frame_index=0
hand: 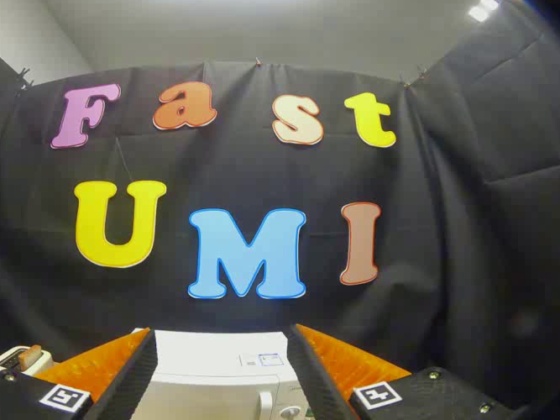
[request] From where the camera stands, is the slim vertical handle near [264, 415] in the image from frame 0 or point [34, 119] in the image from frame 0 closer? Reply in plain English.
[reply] Should be the slim vertical handle near [264, 415] in the image from frame 0.
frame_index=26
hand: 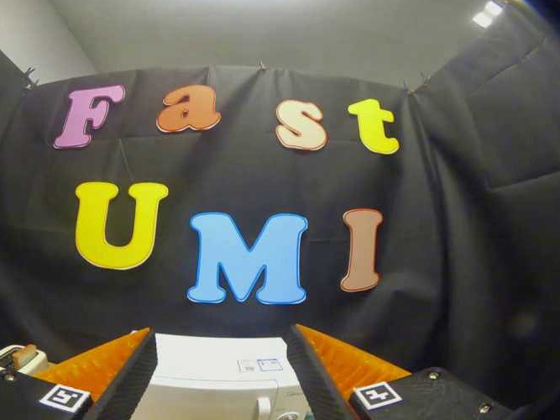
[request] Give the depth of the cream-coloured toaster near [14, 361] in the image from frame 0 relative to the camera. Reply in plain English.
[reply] I'd estimate 0.305 m.
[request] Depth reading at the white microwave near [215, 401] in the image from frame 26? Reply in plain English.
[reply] 0.346 m from the camera.
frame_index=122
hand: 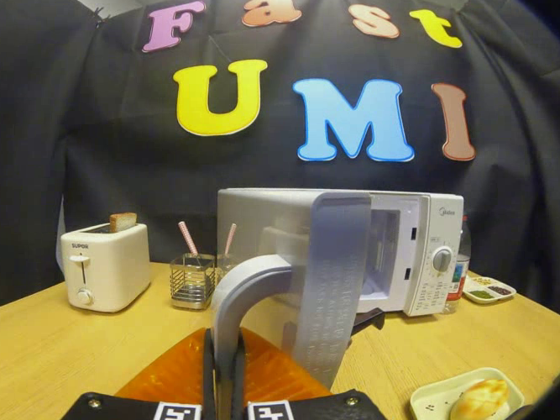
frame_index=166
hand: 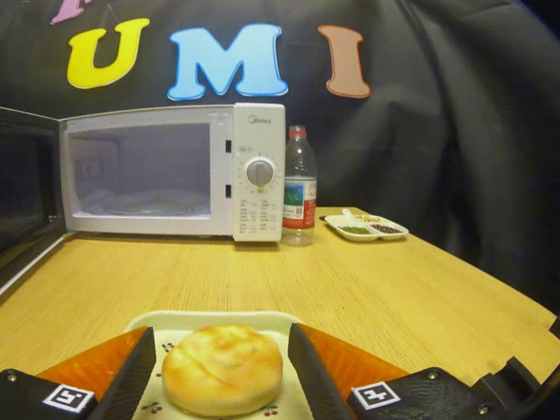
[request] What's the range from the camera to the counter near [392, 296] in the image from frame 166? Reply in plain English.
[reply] That's 0.300 m.
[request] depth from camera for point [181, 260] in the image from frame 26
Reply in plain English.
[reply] It's about 0.717 m away.
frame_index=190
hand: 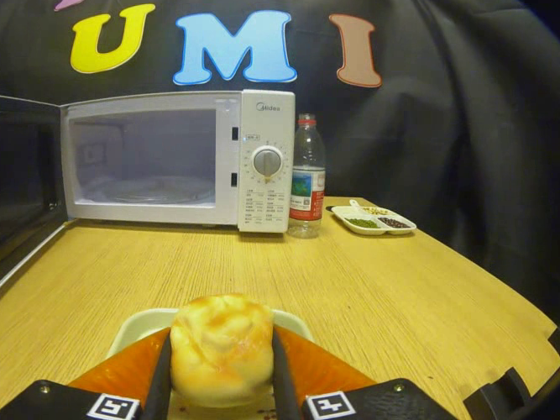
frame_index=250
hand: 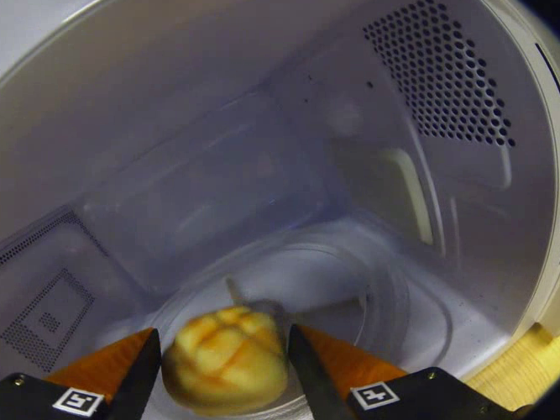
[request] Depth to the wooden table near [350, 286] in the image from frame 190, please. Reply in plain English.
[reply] 0.307 m or so.
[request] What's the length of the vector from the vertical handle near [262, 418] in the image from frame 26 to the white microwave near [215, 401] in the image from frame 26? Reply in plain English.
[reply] Somewhere around 0.094 m.
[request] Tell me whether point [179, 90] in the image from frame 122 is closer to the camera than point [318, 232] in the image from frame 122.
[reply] no
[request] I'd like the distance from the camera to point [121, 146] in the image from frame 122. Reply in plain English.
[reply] About 0.771 m from the camera.
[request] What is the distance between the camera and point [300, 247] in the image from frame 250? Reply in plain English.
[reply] Point [300, 247] in the image from frame 250 sits about 0.242 m away.
